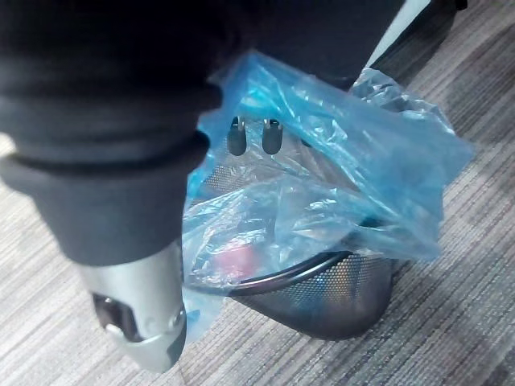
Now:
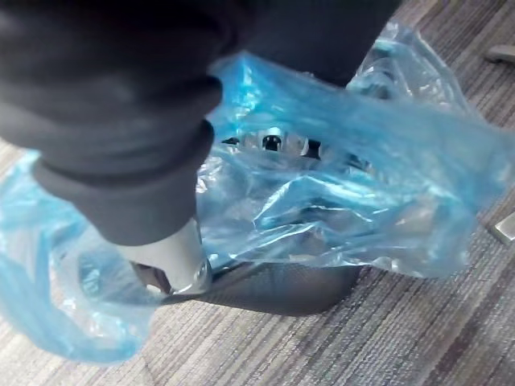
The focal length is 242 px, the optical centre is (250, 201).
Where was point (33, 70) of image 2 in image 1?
on the gripper
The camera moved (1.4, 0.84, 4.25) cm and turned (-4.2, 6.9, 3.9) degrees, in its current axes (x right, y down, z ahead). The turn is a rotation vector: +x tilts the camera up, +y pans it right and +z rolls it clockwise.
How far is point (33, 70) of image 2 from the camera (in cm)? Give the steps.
Same point in image 1: it moves with the camera, so can't triangulate
Depth by eye: about 4.3 cm
